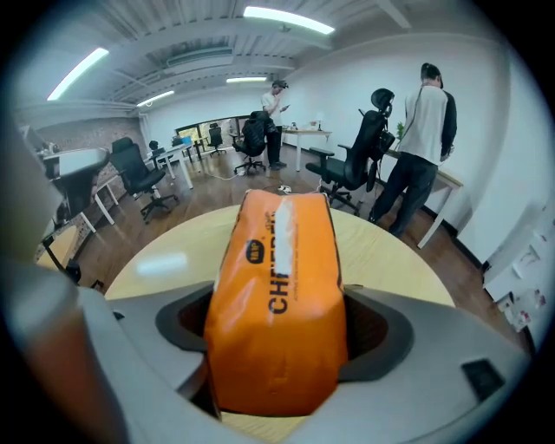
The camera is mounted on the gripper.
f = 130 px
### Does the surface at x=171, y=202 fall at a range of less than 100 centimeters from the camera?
nope

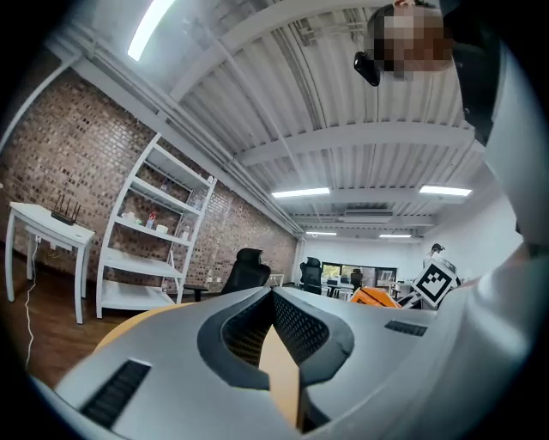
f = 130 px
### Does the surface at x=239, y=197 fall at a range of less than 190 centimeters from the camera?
nope

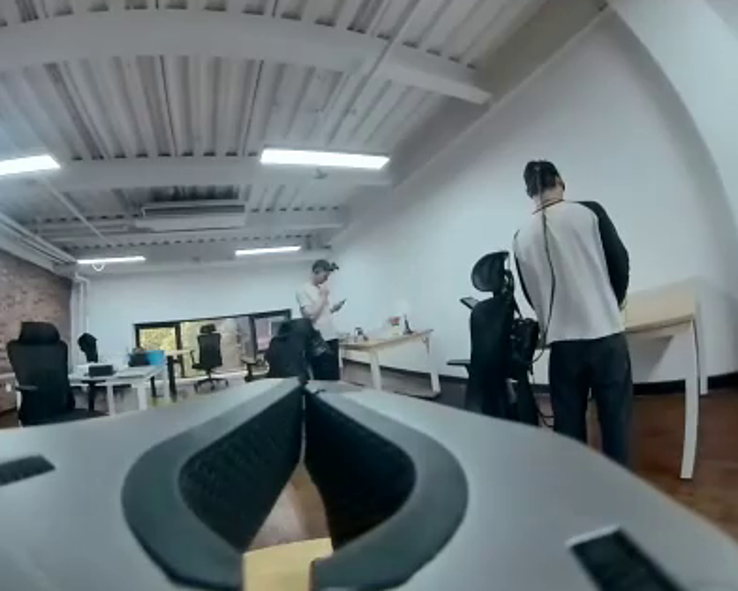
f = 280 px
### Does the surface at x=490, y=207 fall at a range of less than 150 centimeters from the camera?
nope

